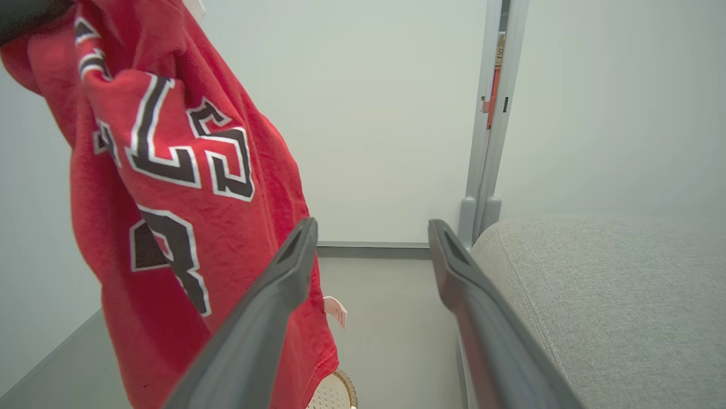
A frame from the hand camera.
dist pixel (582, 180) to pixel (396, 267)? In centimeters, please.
56.1
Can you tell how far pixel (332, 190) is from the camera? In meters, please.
0.813
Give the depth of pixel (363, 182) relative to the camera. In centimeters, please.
79.2
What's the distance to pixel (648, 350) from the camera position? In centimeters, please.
23.0
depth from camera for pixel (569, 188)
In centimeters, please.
73.0
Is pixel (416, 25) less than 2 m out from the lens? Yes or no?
Yes.
